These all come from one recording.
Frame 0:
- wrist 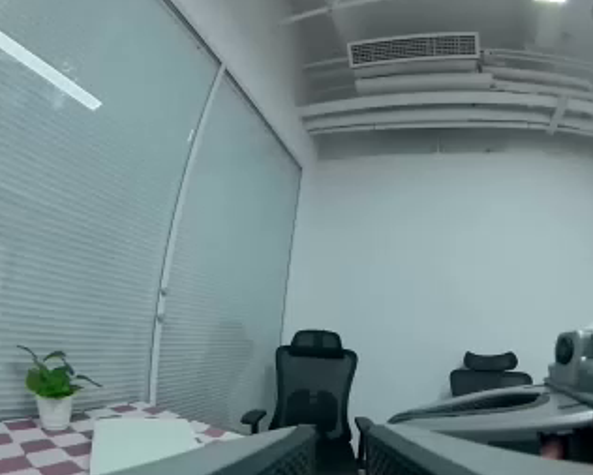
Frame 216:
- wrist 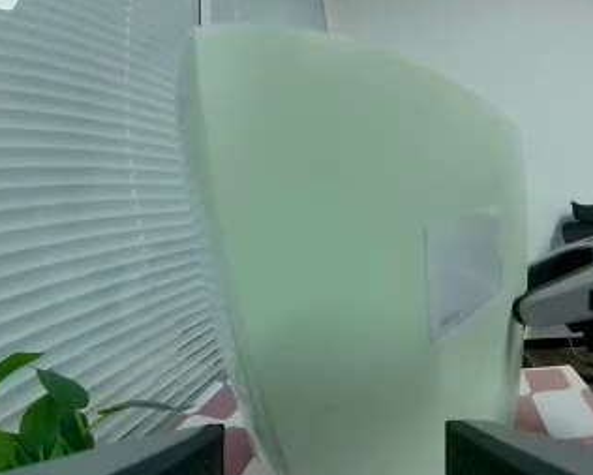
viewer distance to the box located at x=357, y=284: 0.3 feet.
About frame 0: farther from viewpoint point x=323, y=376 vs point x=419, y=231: Point x=419, y=231.
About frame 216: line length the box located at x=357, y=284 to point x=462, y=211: 0.2 feet.
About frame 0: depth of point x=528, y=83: 5.5 feet.
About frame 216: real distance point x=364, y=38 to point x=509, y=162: 6.4 feet.
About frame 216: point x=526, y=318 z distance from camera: 0.5 feet.
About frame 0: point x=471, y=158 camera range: 7.3 feet.
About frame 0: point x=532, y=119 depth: 5.8 feet.
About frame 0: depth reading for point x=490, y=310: 5.6 feet.
